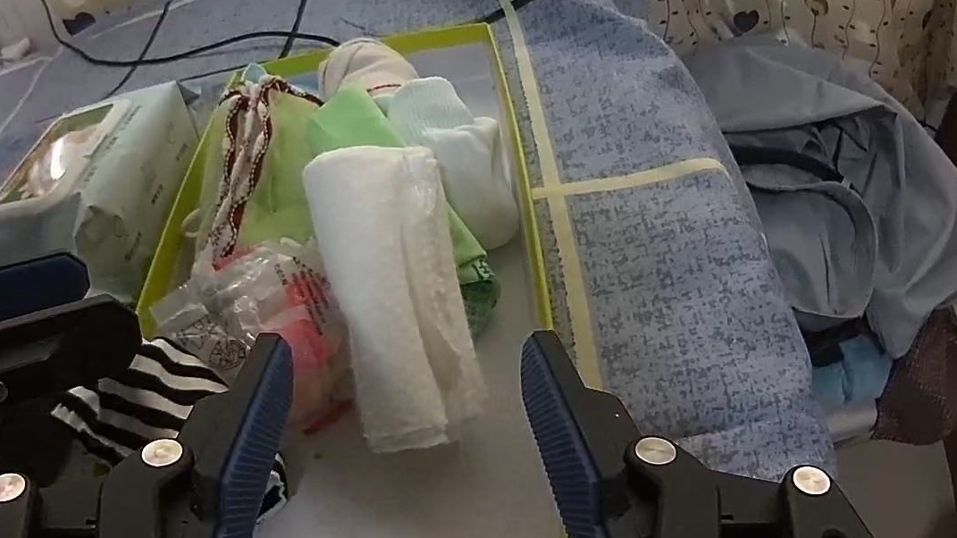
What's the distance to the white towel at (377, 202) from the camera position in centimetres? Answer in JSON.
Answer: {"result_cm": 18.2}
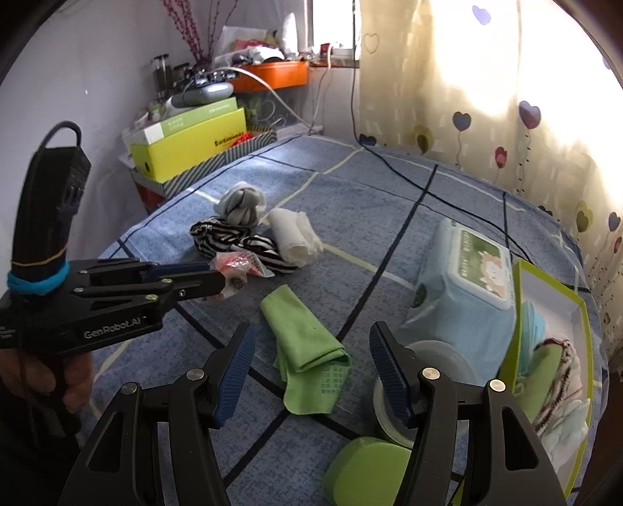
What's the distance to the green cloth at (312, 361) from the camera position in centimetres? Answer in JSON.
Answer: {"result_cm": 17.2}
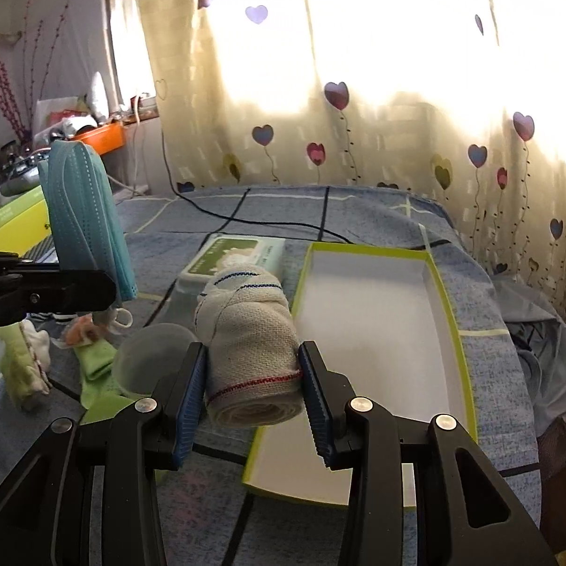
What's the distance to the cream towel at (241, 317) from the camera position in centimetres? Answer in JSON.
Answer: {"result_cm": 11.7}
